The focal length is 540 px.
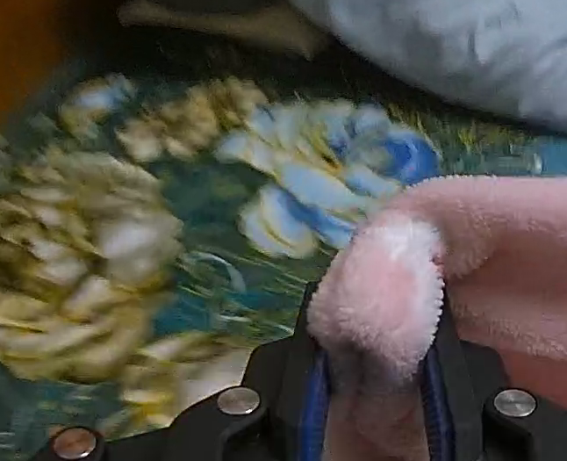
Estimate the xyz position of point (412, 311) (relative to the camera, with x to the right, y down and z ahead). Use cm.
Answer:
(2.3, 1.5, 9.4)

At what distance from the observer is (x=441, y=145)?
0.475 metres

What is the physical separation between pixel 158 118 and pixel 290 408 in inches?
18.42

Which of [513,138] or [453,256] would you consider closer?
[453,256]

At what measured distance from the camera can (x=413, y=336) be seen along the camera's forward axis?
0.092 metres

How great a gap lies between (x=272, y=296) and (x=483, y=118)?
0.282 meters

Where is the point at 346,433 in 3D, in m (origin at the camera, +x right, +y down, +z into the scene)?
(0.012, 0.043, 0.108)

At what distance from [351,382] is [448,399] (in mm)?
23

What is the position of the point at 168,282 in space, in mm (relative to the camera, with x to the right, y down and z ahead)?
(-83, 39, 385)

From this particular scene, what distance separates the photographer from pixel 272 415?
0.264 ft

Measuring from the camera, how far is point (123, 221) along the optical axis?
0.423m

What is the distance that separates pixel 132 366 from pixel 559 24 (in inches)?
19.56

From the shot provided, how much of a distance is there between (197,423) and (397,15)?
45.6 centimetres

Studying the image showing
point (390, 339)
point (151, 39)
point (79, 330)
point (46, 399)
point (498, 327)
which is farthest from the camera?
point (151, 39)

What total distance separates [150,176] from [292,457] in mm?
409

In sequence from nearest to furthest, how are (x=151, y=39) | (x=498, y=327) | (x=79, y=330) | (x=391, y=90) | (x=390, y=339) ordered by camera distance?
(x=390, y=339) < (x=498, y=327) < (x=79, y=330) < (x=391, y=90) < (x=151, y=39)

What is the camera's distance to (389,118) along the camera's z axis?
0.504 metres

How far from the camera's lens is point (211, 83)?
1.792 feet

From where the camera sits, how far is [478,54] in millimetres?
451

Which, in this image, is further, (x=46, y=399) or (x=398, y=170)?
(x=398, y=170)

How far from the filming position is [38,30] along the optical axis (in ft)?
1.757

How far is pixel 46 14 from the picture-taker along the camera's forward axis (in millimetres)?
539

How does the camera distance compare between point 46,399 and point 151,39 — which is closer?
point 46,399
